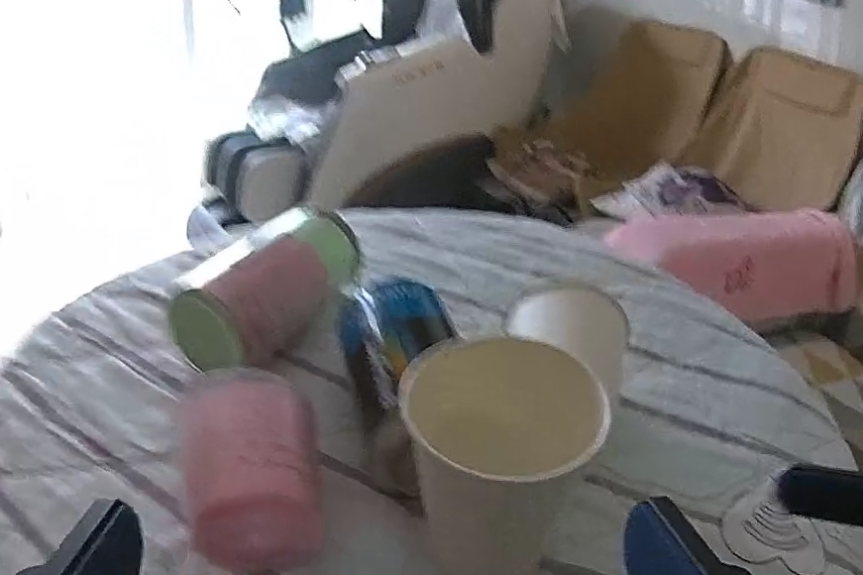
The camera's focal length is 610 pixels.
Moving the white paper cup at pixel (577, 318) horizontally to reach the pink towel at pixel (764, 265): right or left?
right

Identify the direction, left or right, in which the pink cup at pixel (252, 471) must move to be horizontally centred in the picture.
right

width of the pink cup at pixel (252, 471) more than 0.89 in?
Yes

To be at the pink towel at pixel (764, 265), must the white paper cup at pixel (577, 318) go farther from the camera or closer to it?
farther

What depth direction, closer to the camera or farther from it, takes the pink cup at pixel (252, 471) to the pink towel at pixel (764, 265)?
farther

